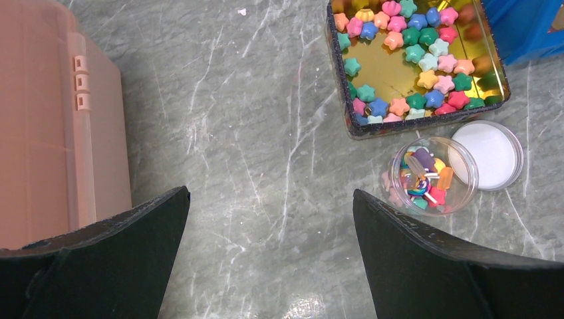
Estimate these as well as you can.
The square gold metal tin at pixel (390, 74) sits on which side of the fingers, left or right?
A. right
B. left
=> A. right
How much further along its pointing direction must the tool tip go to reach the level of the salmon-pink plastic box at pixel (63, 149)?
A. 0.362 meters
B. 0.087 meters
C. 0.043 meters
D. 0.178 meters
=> B. 0.087 meters
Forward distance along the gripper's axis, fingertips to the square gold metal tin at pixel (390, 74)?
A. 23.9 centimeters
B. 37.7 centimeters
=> A. 23.9 centimeters
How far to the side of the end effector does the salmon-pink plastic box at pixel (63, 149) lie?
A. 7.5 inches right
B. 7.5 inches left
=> B. 7.5 inches left
